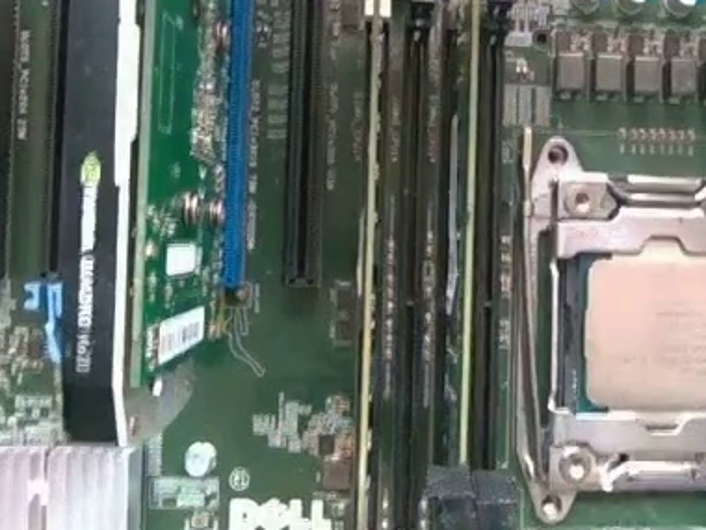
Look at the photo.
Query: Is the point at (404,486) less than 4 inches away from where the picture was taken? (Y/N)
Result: N
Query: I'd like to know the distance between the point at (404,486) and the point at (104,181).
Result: They're about 4.5 inches apart.
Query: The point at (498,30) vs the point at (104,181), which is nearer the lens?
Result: The point at (104,181).
